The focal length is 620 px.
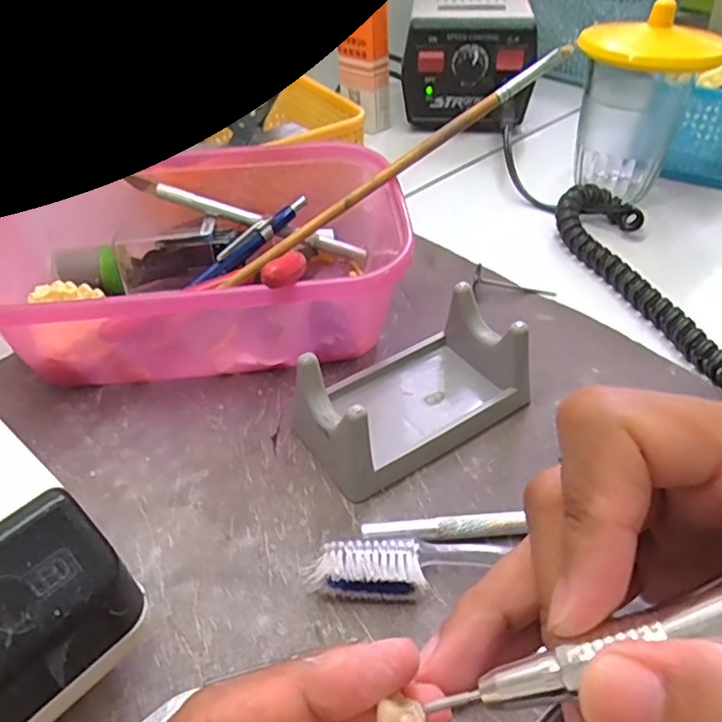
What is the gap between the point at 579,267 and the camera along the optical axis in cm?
36.4

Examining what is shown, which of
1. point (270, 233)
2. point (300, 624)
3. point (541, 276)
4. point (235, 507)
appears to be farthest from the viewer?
point (541, 276)

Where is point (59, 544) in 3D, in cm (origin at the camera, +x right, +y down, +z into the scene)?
(-8.0, 4.9, 16.3)

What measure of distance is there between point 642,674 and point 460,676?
0.048 m

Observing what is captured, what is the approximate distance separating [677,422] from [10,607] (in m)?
0.161

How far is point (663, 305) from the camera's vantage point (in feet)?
1.043

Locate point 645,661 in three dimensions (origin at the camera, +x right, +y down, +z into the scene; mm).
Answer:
(48, 50, 103)

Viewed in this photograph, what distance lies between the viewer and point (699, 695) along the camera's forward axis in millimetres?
96

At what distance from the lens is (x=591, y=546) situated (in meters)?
0.117

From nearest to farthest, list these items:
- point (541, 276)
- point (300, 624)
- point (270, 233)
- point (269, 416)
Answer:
point (300, 624)
point (269, 416)
point (270, 233)
point (541, 276)

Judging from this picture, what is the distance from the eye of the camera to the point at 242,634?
20.5 cm

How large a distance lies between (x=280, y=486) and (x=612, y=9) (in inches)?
20.84

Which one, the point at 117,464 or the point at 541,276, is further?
the point at 541,276

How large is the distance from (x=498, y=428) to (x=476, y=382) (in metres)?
0.025

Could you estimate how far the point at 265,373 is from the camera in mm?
299

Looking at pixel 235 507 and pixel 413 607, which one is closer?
pixel 413 607

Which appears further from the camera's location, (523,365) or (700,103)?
(700,103)

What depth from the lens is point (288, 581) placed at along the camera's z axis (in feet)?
0.717

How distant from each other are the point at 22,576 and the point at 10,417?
0.145 meters

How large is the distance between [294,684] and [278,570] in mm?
96

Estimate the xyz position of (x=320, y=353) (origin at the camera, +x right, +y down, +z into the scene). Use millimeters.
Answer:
(-19, -3, 292)

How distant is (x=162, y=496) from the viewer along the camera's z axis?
0.247 metres

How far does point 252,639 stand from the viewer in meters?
0.204
